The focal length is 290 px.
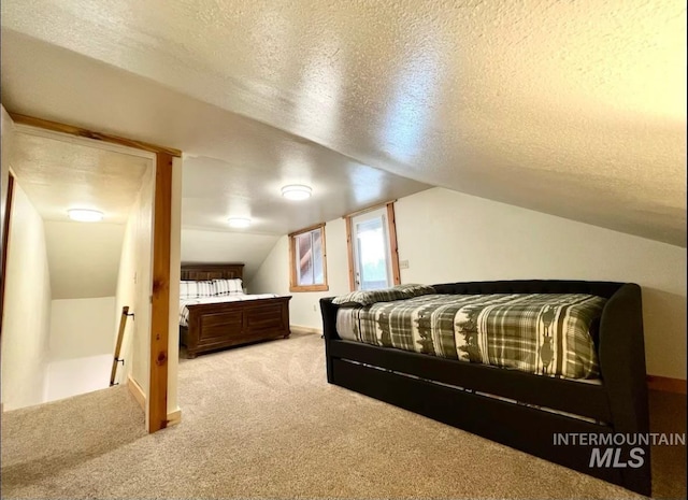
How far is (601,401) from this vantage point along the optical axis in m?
1.23

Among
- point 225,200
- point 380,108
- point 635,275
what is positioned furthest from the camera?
point 225,200

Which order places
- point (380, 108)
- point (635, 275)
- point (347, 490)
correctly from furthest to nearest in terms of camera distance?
point (635, 275) → point (347, 490) → point (380, 108)

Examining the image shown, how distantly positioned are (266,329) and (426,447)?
3.31 metres

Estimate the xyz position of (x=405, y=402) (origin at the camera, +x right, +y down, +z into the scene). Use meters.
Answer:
(0.41, 1.01, 1.93)

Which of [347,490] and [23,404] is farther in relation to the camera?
[23,404]

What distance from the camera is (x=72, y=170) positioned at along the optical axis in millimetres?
2229

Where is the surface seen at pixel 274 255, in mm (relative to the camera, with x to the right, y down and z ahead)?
(-1477, 114, 6180)

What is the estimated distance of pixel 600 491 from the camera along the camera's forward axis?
1.16 metres

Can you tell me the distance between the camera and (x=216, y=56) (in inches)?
36.1

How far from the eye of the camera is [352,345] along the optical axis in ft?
7.62

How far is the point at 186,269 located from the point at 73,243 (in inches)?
72.9

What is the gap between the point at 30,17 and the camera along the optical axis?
0.89 m

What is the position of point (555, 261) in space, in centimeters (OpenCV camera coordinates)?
(193, 11, 265)

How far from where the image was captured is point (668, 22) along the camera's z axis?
0.43m

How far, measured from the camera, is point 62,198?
276 cm

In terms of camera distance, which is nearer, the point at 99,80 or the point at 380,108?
the point at 380,108

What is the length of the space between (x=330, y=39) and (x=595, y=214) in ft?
5.93

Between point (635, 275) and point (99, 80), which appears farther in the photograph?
point (635, 275)

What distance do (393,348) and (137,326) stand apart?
2236 mm

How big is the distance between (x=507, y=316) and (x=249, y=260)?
556 centimetres

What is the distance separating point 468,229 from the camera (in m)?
3.25

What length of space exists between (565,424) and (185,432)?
2.05m
